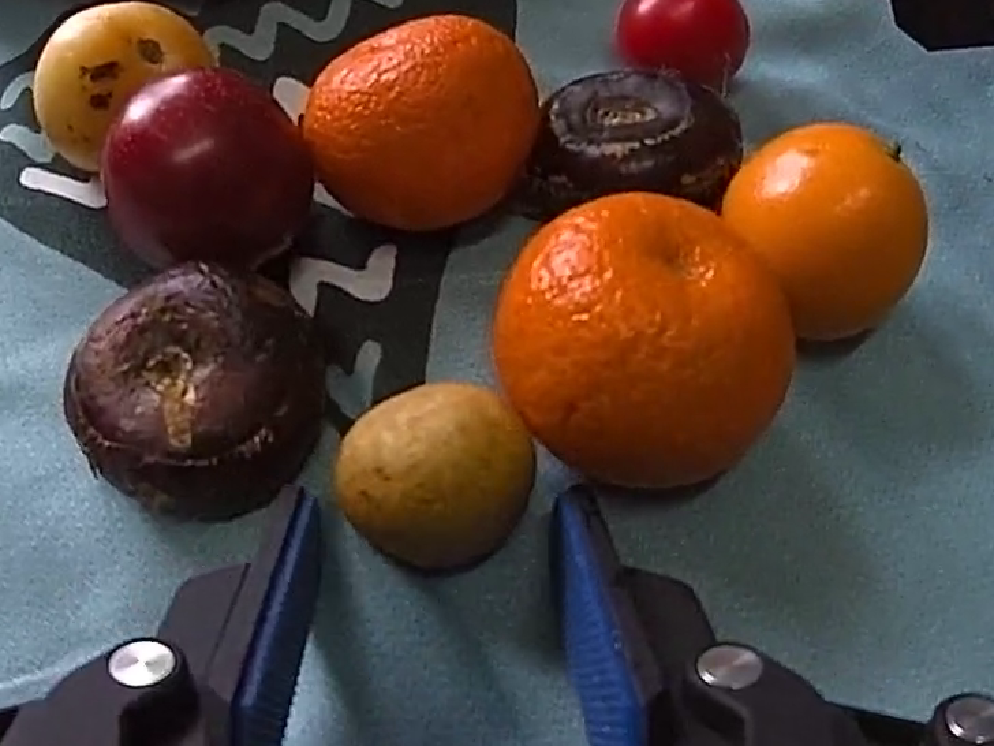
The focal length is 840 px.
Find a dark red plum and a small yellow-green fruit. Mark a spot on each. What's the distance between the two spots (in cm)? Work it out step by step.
Dark red plum: pixel (204, 168), depth ~ 13.8 cm
Small yellow-green fruit: pixel (436, 473), depth ~ 11.2 cm
Gap in the image plane ~ 6.0 cm
Depth gap = 13.8 - 11.2 = 2.6 cm
Straight-line distance = sqrt(gap in the image plane**2 + depth gap**2) = sqrt(6.0**2 + 2.6**2) = 6.5 cm
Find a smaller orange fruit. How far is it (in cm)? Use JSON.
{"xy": [829, 230], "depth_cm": 12.6}
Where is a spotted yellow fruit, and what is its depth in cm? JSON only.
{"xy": [119, 77], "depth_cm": 15.3}
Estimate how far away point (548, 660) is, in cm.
11.5
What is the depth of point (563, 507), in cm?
11.6
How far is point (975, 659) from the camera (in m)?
0.108
